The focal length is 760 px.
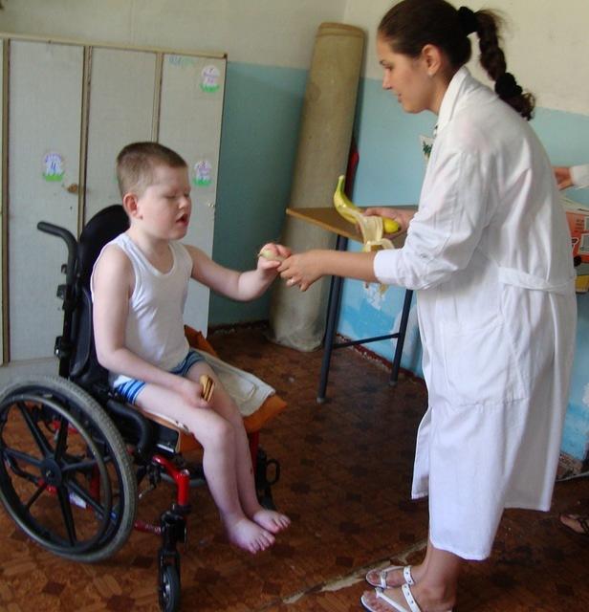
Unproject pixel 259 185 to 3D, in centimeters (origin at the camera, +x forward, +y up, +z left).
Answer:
(360, 58, 17)

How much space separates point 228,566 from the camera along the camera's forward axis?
2.06 meters

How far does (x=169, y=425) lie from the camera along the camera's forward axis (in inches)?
70.2

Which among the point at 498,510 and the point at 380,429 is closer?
the point at 498,510

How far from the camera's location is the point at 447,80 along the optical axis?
1.64 metres

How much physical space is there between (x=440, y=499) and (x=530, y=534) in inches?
31.1

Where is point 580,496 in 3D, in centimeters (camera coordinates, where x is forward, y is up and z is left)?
(271, -68, -103)

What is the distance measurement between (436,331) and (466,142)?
0.46 meters

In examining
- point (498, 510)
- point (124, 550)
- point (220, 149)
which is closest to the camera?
point (498, 510)

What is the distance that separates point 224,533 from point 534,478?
90 cm

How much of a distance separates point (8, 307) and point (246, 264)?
129 centimetres

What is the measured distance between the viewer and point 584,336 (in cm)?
278

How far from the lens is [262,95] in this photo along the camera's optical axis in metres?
3.43

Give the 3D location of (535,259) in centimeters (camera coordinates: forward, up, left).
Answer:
(163, 10, -52)

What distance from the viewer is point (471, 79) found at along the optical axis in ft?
5.35

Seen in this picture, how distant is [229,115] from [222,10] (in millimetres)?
436

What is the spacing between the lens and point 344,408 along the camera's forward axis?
3.10 meters

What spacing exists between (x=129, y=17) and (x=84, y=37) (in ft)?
0.68

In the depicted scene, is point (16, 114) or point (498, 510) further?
point (16, 114)

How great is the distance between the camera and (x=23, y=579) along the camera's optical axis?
194cm

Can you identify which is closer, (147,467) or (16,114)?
(147,467)

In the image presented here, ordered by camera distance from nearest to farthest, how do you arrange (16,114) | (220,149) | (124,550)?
(124,550) → (16,114) → (220,149)

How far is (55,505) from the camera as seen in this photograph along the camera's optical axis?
225cm
